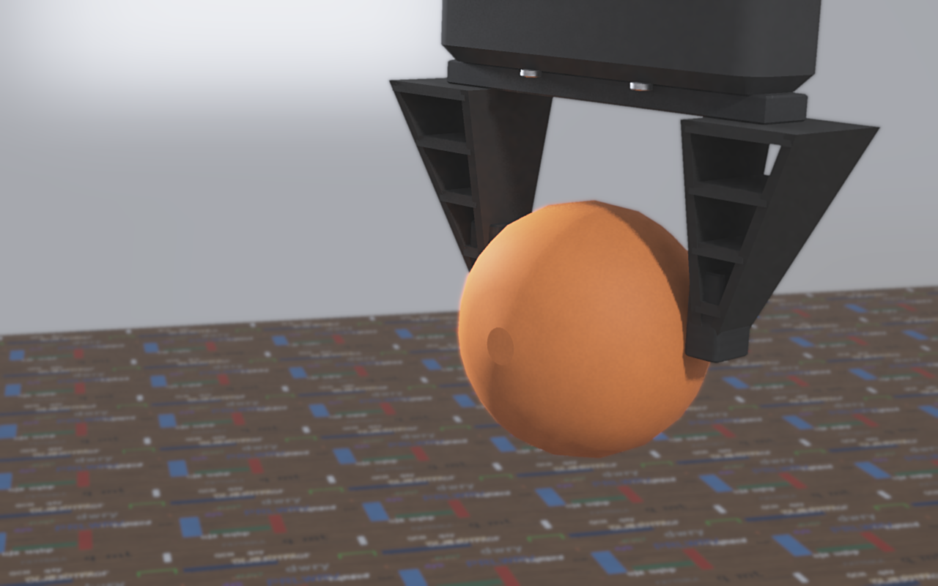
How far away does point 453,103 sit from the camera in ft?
1.335

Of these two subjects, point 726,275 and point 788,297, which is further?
point 788,297

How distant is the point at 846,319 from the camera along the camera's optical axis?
4.682 meters

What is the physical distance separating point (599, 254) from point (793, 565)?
2.553m

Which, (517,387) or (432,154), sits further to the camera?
(432,154)

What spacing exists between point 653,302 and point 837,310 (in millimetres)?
4583

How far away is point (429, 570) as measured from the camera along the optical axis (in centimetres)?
276.5

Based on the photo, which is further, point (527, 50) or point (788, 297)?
point (788, 297)

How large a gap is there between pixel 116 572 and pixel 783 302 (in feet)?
8.948

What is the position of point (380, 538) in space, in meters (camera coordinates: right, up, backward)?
(-0.165, -0.457, -2.917)

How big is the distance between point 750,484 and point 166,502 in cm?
118.4

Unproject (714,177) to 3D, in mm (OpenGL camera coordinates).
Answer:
(53, 25, -338)

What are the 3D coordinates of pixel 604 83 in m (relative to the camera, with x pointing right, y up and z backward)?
(0.031, 0.047, -0.355)

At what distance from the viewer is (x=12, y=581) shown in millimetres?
2710

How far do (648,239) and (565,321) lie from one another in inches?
1.14

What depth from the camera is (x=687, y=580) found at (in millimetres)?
2724

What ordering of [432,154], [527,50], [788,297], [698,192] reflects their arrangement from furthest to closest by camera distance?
[788,297]
[432,154]
[527,50]
[698,192]

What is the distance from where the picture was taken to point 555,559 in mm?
2814

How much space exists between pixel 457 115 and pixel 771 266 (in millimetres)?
105

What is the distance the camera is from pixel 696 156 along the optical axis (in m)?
0.333

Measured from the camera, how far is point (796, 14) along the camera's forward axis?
0.325 meters

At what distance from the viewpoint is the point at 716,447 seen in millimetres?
3463

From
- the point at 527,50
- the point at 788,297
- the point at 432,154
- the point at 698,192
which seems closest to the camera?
the point at 698,192
